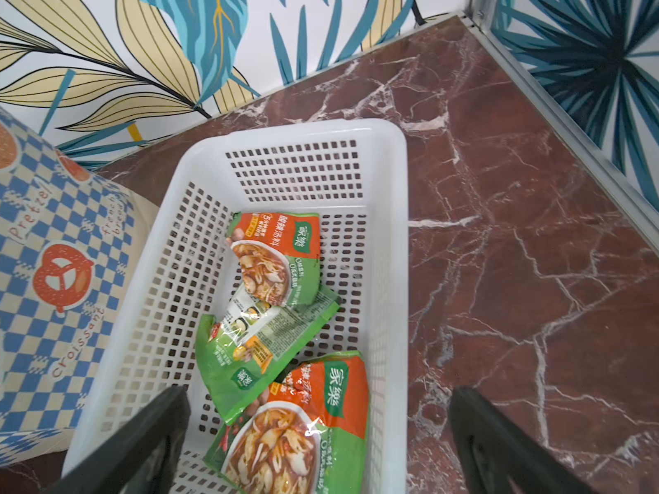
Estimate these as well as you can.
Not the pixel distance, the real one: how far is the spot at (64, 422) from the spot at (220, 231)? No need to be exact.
roughly 0.23 metres
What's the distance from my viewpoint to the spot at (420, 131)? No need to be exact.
roughly 0.40 metres
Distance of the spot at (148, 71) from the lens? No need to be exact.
roughly 0.46 metres
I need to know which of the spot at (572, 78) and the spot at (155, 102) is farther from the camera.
the spot at (155, 102)
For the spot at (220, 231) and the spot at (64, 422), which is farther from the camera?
the spot at (220, 231)
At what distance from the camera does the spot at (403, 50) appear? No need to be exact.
roughly 0.47 metres
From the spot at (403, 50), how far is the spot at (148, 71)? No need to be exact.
roughly 0.44 metres
